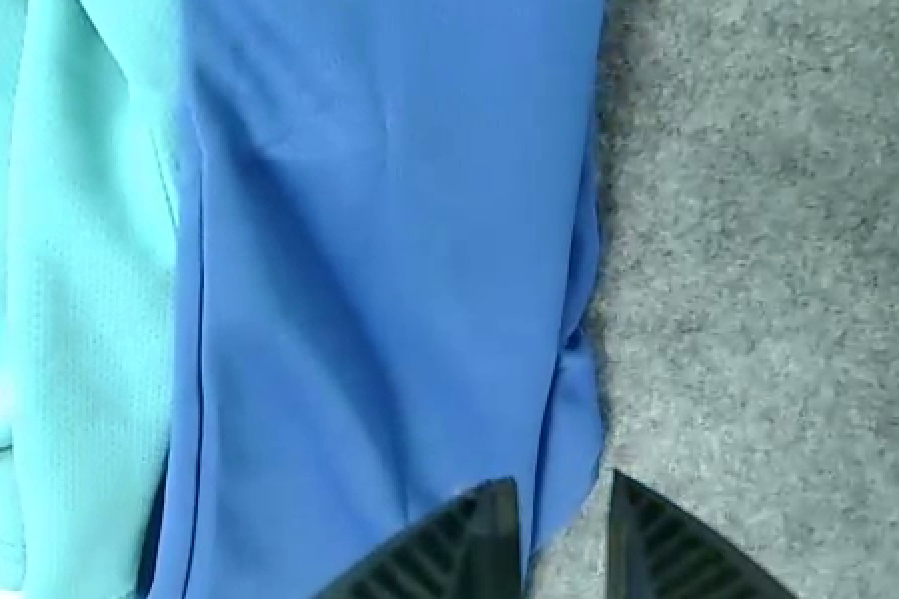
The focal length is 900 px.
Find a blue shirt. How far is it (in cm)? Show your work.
Pixel: (388, 242)
Opposite edges: (177, 303), (583, 315)
Size in pixels = √((583 - 177)² + (315 - 303)²) = 406 px
Physical size ≈ 8.9 cm
Depth = focal length · physical size / size in pixels = 900 · 8.9 / 406 = 19.7 cm
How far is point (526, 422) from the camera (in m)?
0.212
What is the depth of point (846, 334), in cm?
23.7
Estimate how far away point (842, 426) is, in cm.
24.1
